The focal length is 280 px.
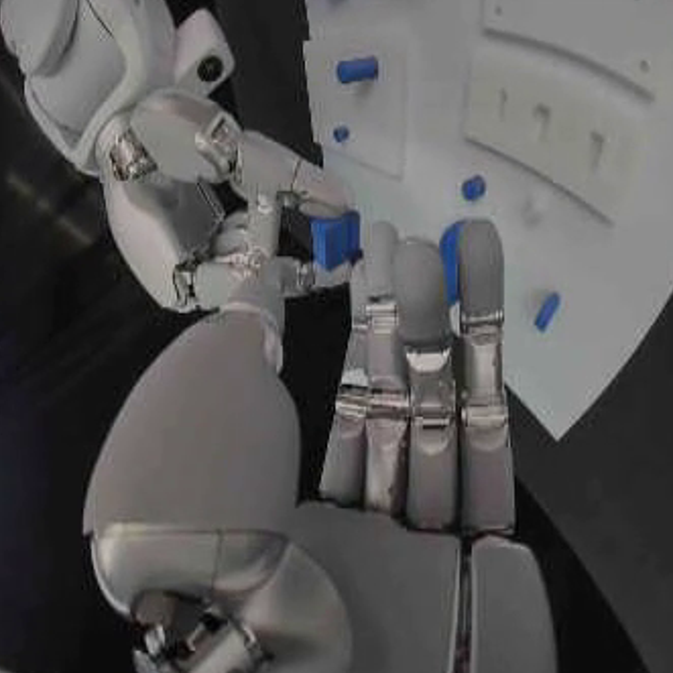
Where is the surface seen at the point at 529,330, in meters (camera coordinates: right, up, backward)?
(0.162, 0.005, -0.201)

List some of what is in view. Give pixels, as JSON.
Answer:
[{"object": "gear", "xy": [452, 263]}]

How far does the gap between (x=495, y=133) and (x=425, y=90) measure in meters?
0.07

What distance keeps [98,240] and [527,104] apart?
1.51 metres

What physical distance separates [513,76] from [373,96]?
0.13 metres

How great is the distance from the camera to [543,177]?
144 millimetres

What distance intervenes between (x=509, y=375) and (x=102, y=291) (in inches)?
56.82

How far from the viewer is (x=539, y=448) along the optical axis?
0.752ft

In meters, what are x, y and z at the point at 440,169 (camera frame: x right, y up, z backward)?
(0.090, 0.114, -0.214)

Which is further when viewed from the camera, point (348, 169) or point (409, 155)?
point (348, 169)

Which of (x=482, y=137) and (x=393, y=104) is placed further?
(x=393, y=104)

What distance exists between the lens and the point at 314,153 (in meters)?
0.38

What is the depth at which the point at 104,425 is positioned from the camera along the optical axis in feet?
2.15

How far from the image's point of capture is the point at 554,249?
15.8cm

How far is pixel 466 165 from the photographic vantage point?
19.2cm

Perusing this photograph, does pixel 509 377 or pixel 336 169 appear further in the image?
pixel 336 169

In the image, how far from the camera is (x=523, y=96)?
0.12m

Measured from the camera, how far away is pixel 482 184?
186 mm
